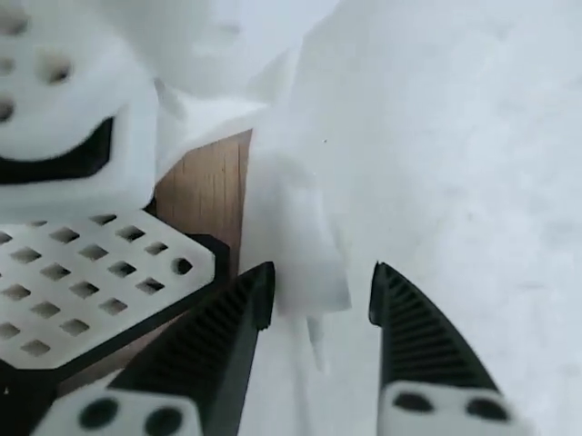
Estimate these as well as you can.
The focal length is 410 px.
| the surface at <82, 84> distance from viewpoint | 0.075 metres |
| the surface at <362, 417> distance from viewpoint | 0.148 metres |
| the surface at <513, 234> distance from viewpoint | 0.159 metres |
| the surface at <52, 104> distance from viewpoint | 0.072 metres |
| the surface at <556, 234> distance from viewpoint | 0.158 metres |
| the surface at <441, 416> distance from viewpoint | 0.073 metres |
